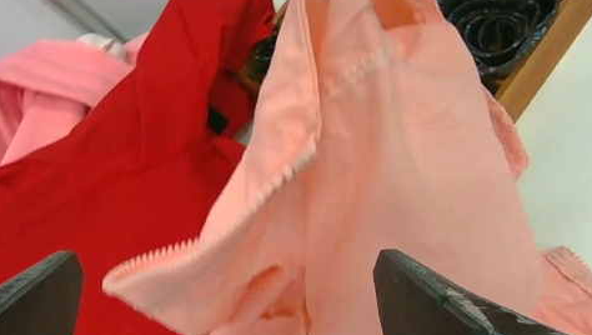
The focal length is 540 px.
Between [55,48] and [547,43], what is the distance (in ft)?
1.424

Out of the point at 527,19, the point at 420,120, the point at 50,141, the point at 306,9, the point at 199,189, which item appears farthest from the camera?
the point at 50,141

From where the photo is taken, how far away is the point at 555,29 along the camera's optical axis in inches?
17.07

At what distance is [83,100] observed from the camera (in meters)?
0.489

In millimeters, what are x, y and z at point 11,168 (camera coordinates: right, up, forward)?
(-223, 0, 401)

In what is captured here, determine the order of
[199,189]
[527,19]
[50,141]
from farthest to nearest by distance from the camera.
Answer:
1. [50,141]
2. [527,19]
3. [199,189]

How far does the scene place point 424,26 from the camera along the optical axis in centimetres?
19.3

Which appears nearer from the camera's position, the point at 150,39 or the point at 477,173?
the point at 477,173

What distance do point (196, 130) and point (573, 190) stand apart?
0.282 metres

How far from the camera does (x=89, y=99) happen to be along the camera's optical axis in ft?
1.612

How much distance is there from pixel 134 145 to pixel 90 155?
3.4 cm

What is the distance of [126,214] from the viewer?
395mm

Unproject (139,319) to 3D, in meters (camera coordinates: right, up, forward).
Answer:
(-0.115, -0.111, 0.380)

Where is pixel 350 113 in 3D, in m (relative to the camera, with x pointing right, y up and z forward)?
(0.016, 0.016, 0.167)

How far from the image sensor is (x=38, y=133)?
48.6 centimetres

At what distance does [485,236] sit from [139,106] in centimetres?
30.3

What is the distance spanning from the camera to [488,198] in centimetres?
19.9

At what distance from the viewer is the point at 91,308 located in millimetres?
384

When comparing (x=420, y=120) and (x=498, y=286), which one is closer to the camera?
(x=420, y=120)

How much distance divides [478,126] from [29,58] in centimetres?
45.3

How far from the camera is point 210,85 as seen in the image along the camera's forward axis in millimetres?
431

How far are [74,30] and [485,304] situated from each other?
790mm

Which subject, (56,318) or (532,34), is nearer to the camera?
(56,318)
